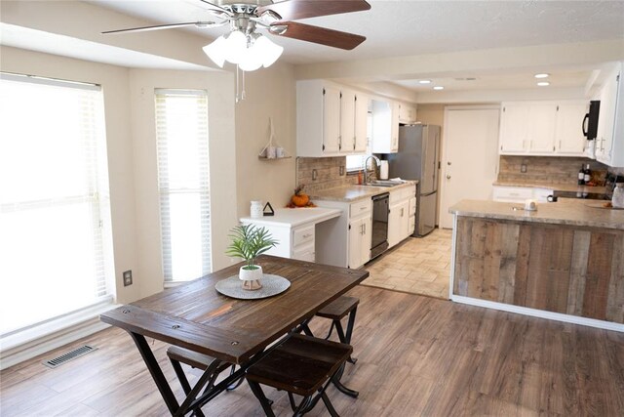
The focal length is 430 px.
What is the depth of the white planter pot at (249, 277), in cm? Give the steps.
Edge pixels: (251, 265), (251, 290)
Physical span: about 13.4 cm
Apparent span = 290 - 265 = 25 px
Depth = focal length * physical span / apparent span = 430 * 13.4 / 25 = 230.5 cm
